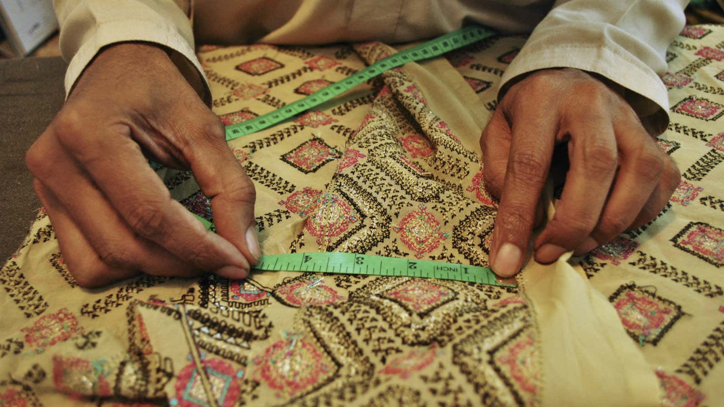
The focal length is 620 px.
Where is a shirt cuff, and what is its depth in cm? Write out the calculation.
Location: (604, 66)
Opposite edges: (520, 53), (668, 97)
Size in pixels = sqrt((668 - 520)^2 + (97 - 53)^2) = 154 px
Actual size ≈ 9.5 cm
Distance from the camera = focal length * actual size / size in pixels = 620 * 9.5 / 154 = 38.2 cm
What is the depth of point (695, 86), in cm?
46.9
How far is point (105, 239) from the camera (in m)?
0.309
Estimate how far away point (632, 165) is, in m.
0.315
